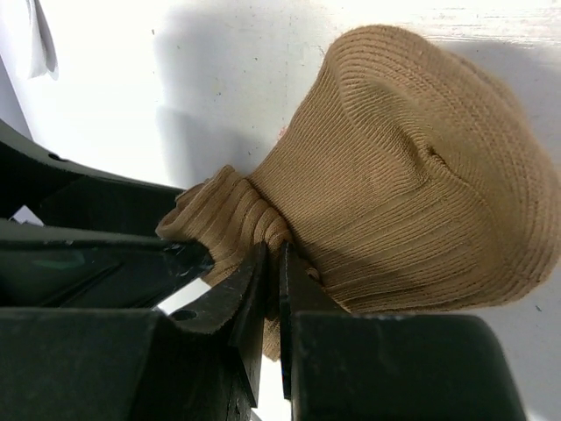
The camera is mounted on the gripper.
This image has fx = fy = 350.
- Is the surface at (51, 55) nearer the camera than the surface at (125, 239) is?
- no
- What's the camera depth reading for the surface at (74, 239)?
- That's 12.6 centimetres.
- How far does the camera sit from the surface at (522, 278)?
- It's roughly 8.1 centimetres from the lens.
- How far from the camera would you say the surface at (377, 251) is?
- The depth is 11.5 centimetres.
- Does the surface at (507, 153) fall at a range of less than 5.7 centimetres from the camera?
- no
- Compute the depth of the surface at (289, 281) in camera coordinates.
- 10.0 centimetres.
- What's the 3D distance the surface at (51, 55) to the surface at (522, 278)?
- 41.3 centimetres or so.
